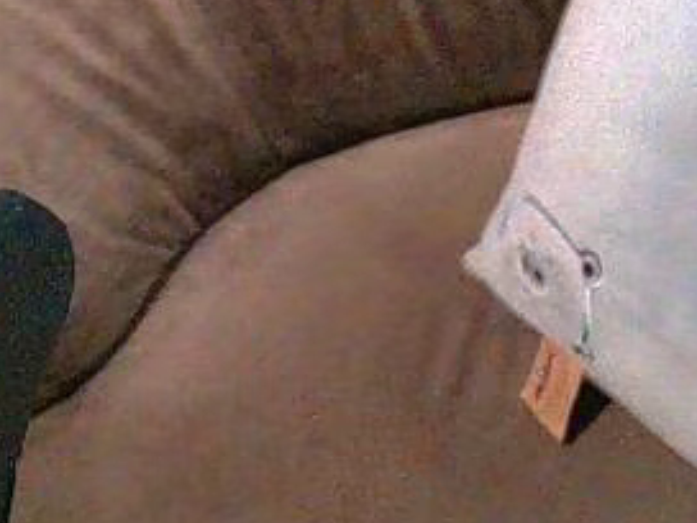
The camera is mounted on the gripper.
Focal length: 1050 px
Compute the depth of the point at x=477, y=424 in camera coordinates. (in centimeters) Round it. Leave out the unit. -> 57
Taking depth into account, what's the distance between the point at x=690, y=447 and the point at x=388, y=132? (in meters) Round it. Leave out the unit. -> 0.37
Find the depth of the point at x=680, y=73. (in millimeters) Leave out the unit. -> 423
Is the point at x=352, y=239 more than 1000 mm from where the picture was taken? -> no
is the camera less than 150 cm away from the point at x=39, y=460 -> yes
